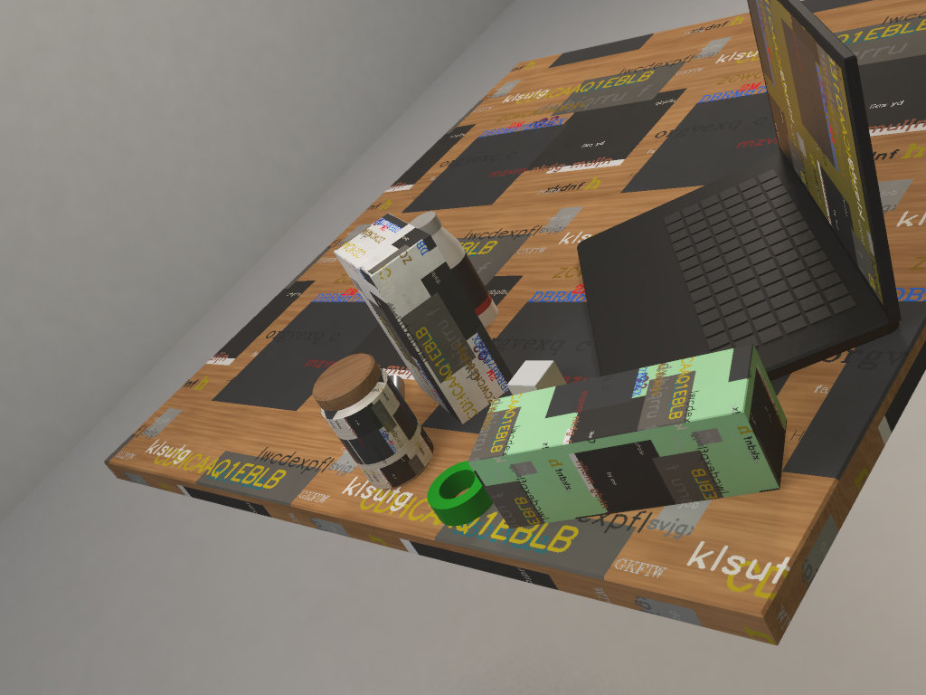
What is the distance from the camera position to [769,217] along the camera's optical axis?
3.196ft

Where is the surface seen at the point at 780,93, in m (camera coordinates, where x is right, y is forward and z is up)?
(0.276, 0.956, 0.220)

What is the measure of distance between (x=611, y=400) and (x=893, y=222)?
316 millimetres

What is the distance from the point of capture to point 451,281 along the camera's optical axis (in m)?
0.925

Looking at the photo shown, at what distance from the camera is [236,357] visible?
52.54 inches

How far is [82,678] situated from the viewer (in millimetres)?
2338

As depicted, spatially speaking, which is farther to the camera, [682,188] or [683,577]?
[682,188]

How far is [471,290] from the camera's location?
1074 mm

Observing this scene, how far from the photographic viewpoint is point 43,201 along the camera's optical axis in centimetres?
332.6

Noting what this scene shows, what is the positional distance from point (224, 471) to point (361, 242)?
0.304m

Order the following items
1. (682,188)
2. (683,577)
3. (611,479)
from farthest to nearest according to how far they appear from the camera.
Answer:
1. (682,188)
2. (611,479)
3. (683,577)

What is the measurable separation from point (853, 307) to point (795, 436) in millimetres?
126

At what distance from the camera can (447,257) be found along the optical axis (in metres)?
1.053

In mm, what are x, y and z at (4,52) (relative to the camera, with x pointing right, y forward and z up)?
(-1353, 3257, 869)

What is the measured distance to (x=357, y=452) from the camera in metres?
0.918

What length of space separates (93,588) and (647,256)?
6.627 feet

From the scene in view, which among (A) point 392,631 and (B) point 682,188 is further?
(A) point 392,631

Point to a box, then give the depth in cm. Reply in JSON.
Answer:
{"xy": [426, 315], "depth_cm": 92.4}
